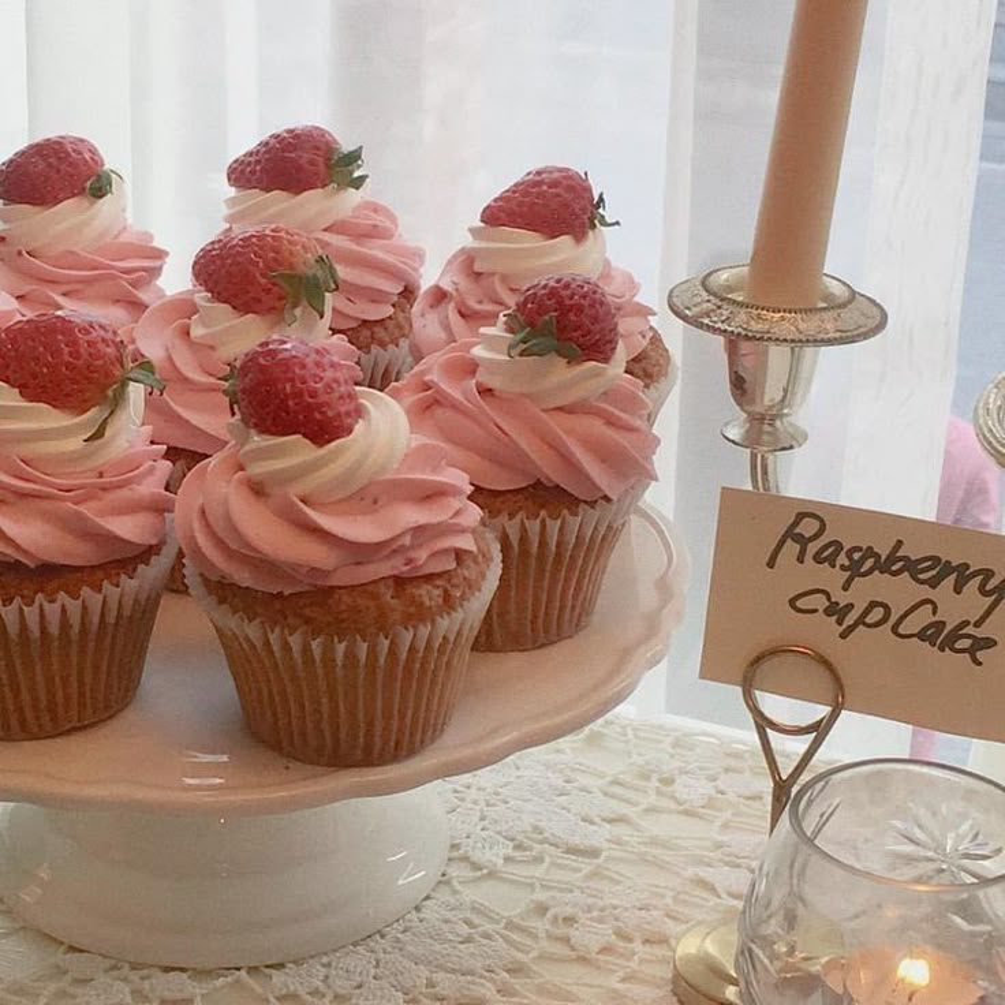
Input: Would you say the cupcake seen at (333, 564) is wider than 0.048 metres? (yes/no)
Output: yes
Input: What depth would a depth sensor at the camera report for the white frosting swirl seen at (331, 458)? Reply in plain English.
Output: The depth is 0.605 metres.
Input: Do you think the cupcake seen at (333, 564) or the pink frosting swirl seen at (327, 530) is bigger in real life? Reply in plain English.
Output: The cupcake is bigger in reality.
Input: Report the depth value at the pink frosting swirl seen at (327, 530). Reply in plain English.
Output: Its depth is about 0.603 metres.
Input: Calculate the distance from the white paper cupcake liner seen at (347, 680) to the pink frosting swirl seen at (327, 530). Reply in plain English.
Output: Estimated: 0.042 metres.
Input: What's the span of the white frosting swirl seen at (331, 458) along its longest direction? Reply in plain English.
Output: It's about 0.037 metres long.
